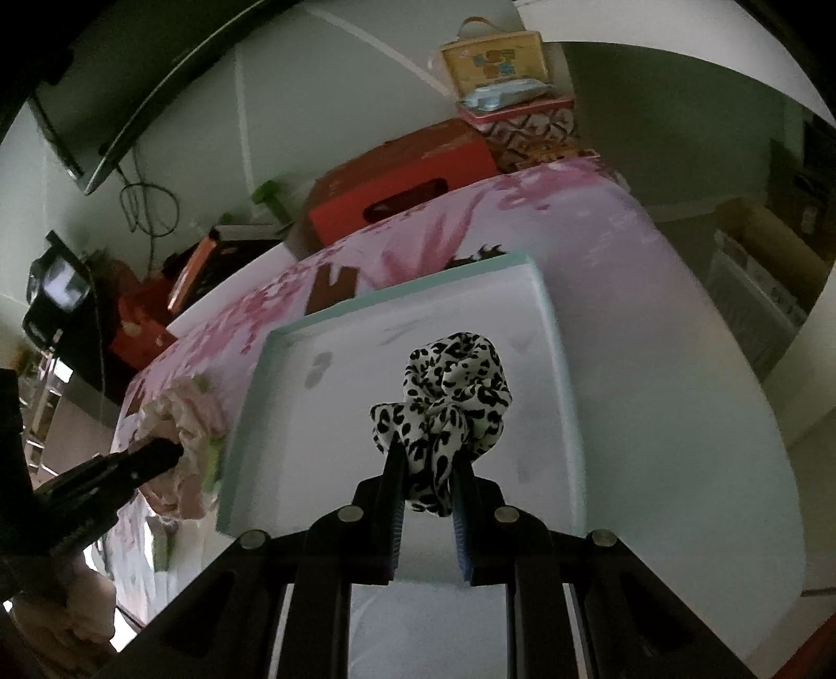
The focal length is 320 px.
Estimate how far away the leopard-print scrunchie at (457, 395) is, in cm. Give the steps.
Actual size ≈ 4.2 cm
Edge pixels: (403, 394), (489, 449)
Size in pixels = √((489 - 403)² + (449 - 394)²) = 102 px
Depth = focal length × actual size / size in pixels = 320 × 4.2 / 102 = 13.2 cm
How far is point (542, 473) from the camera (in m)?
0.176
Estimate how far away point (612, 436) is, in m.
0.171
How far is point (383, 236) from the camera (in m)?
0.403
